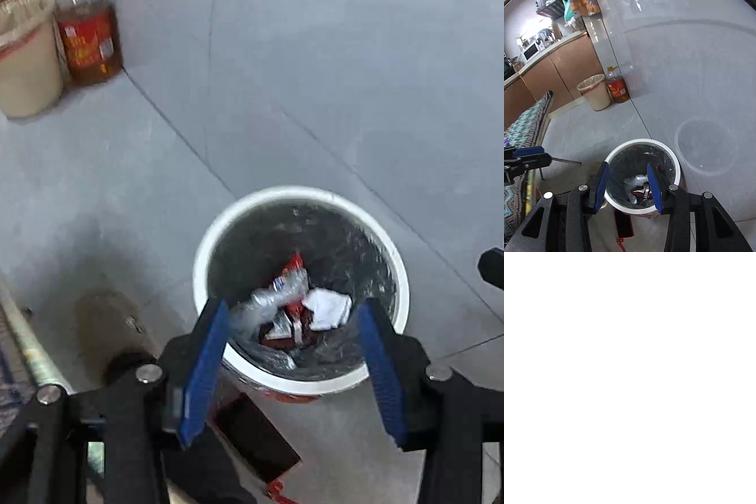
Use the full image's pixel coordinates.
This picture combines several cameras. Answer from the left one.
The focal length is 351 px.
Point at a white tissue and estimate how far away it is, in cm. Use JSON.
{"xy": [328, 307], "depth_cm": 51.9}
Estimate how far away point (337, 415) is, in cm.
55.1
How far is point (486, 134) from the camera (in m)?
0.274
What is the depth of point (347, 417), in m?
0.552
